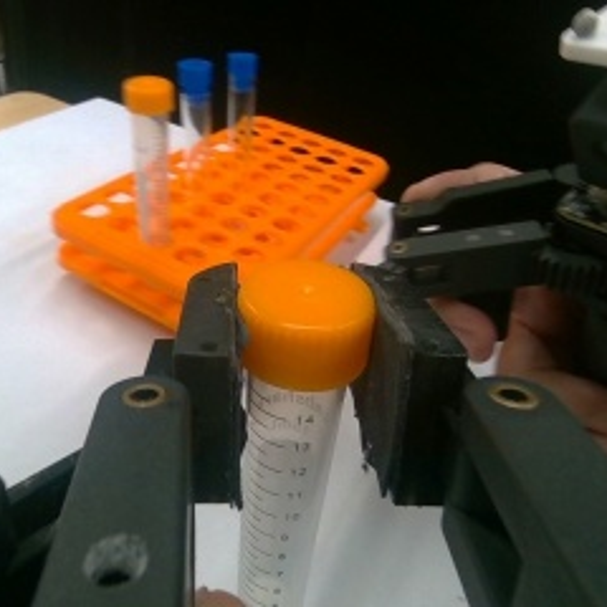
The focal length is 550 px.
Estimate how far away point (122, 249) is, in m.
0.284
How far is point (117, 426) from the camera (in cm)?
6.6
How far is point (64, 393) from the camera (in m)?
0.265
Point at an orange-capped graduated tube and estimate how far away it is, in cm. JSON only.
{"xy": [145, 89], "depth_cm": 23.9}
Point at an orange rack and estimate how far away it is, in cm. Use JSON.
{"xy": [276, 196], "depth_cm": 34.9}
